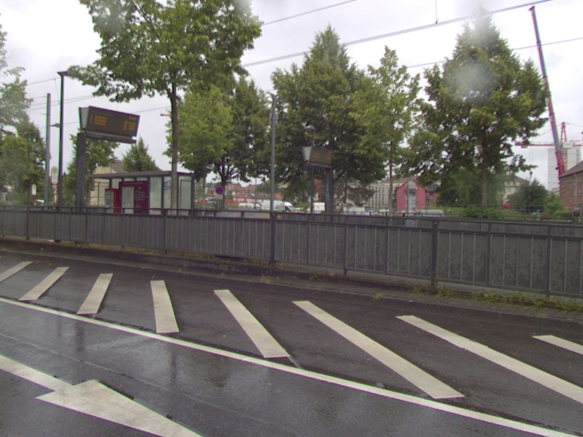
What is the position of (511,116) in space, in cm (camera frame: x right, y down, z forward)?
(1160, -531, 2947)

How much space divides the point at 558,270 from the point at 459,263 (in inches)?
46.1

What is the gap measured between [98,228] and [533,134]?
25541 millimetres

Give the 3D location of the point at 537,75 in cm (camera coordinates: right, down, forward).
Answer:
(1280, -729, 2918)

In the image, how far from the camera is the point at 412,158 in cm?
3187

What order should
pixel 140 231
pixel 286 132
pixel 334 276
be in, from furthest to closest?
pixel 286 132 > pixel 140 231 > pixel 334 276

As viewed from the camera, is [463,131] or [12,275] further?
[463,131]

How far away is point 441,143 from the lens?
30.3 meters

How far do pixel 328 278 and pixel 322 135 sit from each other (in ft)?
85.8

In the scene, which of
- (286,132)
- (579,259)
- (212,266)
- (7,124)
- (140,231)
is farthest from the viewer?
(286,132)

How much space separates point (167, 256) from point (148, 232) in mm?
818

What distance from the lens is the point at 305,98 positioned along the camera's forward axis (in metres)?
33.4

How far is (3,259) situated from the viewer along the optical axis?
1315 cm

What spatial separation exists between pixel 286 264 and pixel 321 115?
25095 millimetres

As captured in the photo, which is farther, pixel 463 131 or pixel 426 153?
pixel 426 153

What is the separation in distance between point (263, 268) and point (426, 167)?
24.7 m

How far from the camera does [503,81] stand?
28563mm

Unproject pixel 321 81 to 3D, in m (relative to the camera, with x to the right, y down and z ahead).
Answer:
(1.83, -8.33, 33.37)

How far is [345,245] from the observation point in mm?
8625

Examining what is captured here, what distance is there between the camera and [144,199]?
1168 inches

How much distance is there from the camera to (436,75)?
29.7m

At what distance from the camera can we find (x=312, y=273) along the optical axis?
8.83 m

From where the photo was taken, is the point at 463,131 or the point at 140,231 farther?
the point at 463,131
